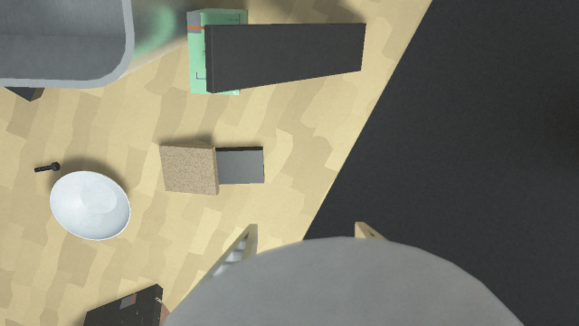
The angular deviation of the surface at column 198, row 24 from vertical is 90°.
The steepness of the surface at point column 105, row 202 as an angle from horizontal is 0°.
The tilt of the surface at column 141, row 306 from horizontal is 72°.
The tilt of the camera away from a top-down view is 23°.
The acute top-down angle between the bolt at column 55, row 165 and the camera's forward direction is 84°.
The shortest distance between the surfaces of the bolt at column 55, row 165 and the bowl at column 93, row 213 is 1.7cm.
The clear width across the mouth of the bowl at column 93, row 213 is 9.6cm.
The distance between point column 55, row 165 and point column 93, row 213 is 7.9cm.
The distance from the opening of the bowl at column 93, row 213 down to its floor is 2.4cm.
